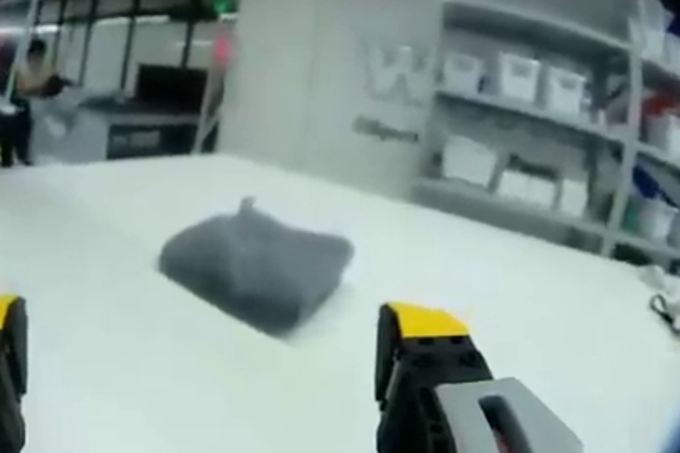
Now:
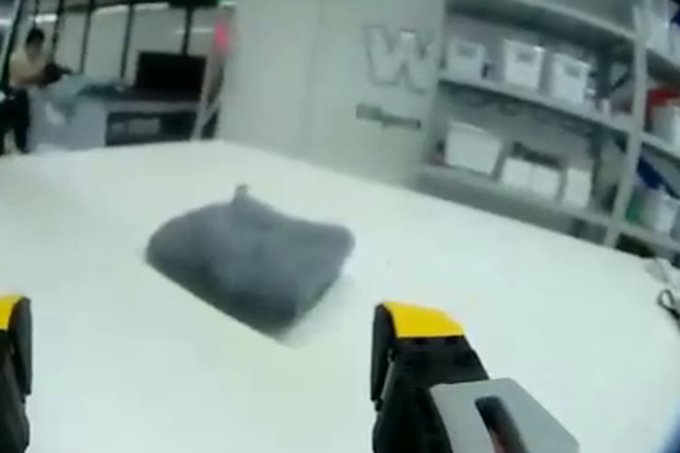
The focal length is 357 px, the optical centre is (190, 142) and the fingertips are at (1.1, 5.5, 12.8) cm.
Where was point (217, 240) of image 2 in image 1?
[225, 250]
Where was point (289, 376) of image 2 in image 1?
[292, 378]
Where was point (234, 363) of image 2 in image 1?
[242, 363]
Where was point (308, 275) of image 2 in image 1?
[310, 283]
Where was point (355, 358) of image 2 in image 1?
[354, 361]
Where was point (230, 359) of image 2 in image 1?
[239, 360]
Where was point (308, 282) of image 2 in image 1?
[310, 289]
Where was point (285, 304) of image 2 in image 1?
[289, 309]
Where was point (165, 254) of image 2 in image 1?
[177, 263]
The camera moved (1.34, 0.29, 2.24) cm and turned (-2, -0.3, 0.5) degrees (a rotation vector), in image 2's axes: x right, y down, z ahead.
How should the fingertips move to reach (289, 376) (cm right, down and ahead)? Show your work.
Match in image 1: (292, 378)
Lens distortion: too large to triangulate
Depth ≈ 23.4 cm
Right of the camera ≈ 7.9 cm
Down from the camera ≈ 18.8 cm
Offset = (right, down, depth) − fingertips = (7.9, 18.8, 23.4) − (1.1, 5.5, 12.8) = (6.8, 13.3, 10.6) cm
Between the fingers? no
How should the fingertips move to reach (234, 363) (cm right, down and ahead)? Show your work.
Match in image 1: (242, 363)
Lens distortion: too large to triangulate
Depth ≈ 24.9 cm
Right of the camera ≈ 3.5 cm
Down from the camera ≈ 18.0 cm
Offset = (right, down, depth) − fingertips = (3.5, 18.0, 24.9) − (1.1, 5.5, 12.8) = (2.4, 12.5, 12.1) cm
Between the fingers? no
